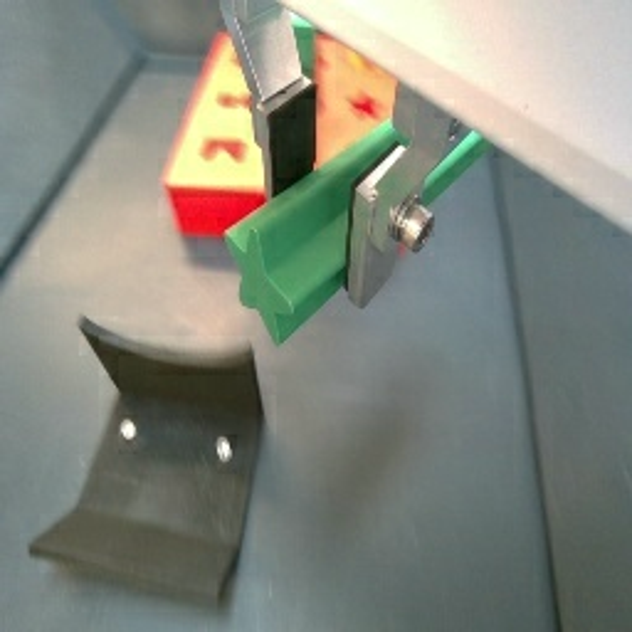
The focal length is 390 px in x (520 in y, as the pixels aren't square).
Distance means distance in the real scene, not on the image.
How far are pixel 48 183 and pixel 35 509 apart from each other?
11.04 inches

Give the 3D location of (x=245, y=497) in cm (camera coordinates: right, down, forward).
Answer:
(-4.5, 9.6, 27.1)

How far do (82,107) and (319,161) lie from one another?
0.325m

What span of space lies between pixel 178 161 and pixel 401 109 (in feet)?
1.059

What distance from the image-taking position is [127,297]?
0.363 metres

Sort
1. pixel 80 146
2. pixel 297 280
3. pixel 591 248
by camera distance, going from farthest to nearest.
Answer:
pixel 80 146, pixel 591 248, pixel 297 280

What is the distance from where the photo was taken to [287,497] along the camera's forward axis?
278 millimetres

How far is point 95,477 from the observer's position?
0.278m

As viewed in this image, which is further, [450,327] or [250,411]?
[450,327]

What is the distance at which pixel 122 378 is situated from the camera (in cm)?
29.5

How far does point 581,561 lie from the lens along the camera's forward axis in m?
0.237

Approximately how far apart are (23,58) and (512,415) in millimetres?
588

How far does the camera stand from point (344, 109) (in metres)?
0.413

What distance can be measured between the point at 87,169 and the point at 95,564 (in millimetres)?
358

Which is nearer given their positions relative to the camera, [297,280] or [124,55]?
[297,280]

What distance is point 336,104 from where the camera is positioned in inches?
16.43

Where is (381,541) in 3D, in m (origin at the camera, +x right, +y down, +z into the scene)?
(0.050, 0.117, 0.264)

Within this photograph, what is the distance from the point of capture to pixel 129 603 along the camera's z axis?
0.813 feet

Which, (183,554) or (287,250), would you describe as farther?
(183,554)

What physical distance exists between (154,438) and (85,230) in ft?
0.705

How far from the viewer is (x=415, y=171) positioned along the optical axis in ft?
0.331

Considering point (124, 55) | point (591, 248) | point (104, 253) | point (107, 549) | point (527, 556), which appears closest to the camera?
point (107, 549)

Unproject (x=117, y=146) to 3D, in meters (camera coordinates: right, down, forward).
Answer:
(-0.237, -0.157, 0.472)
